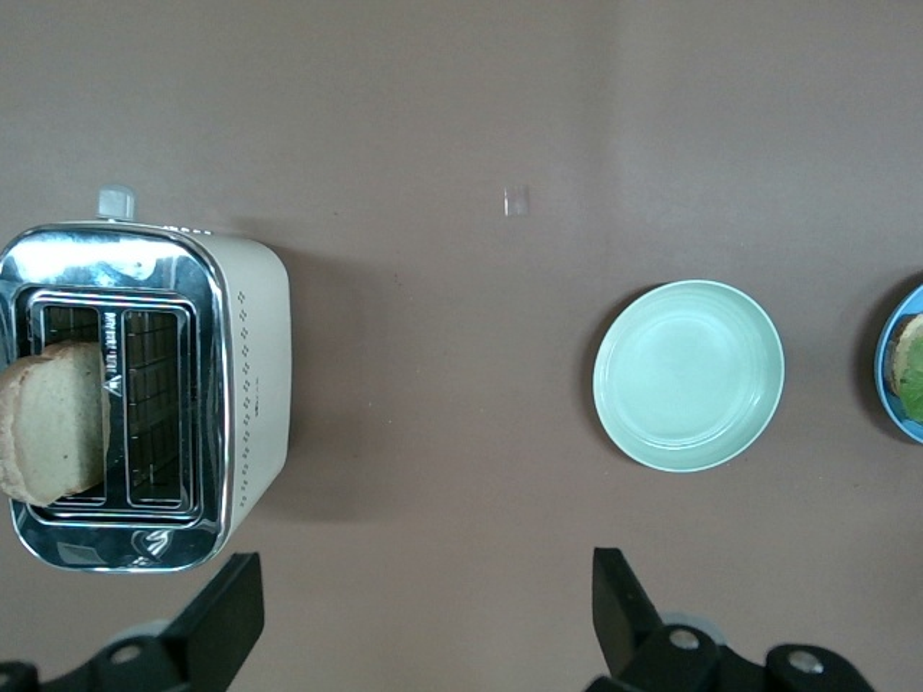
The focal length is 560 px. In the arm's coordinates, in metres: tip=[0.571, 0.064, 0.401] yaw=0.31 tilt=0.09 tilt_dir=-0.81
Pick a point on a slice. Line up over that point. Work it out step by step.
Slice: at (52, 402)
Where the gripper would land: (440, 346)
Offset right in the image ≈ -0.250 m
Offset up in the image ≈ 0.001 m
Image right, in the arm's axes = (cos(yaw), sin(yaw)) = (cos(0.31), sin(0.31)) = (0.952, 0.305)
Image up, in the arm's axes = (-sin(yaw), cos(yaw)) = (-0.305, 0.952)
Move = offset right × image right + offset up × image up = -0.250 × (0.952, 0.305) + 0.001 × (-0.305, 0.952) = (-0.238, -0.075) m
Target = tip + move = (0.571, 0.064) + (-0.238, -0.075) = (0.333, -0.011) m
Length of the move = √((-0.238)² + (-0.075)²) = 0.250 m
Lined up before the move (within 0.02 m)? 0.250 ≥ 0.02, so no
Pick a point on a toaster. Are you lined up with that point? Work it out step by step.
Toaster: at (183, 306)
Where the gripper would land: (440, 346)
Offset right in the image ≈ -0.168 m
Offset up in the image ≈ 0.060 m
Image right, in the arm's axes = (cos(yaw), sin(yaw)) = (cos(0.31), sin(0.31)) = (0.952, 0.305)
Image up, in the arm's axes = (-sin(yaw), cos(yaw)) = (-0.305, 0.952)
Move = offset right × image right + offset up × image up = -0.168 × (0.952, 0.305) + 0.060 × (-0.305, 0.952) = (-0.178, 0.006) m
Target = tip + move = (0.571, 0.064) + (-0.178, 0.006) = (0.393, 0.070) m
Length of the move = √((-0.178)² + 0.006²) = 0.178 m
Lined up (within 0.02 m)? 0.178 ≥ 0.02, so no
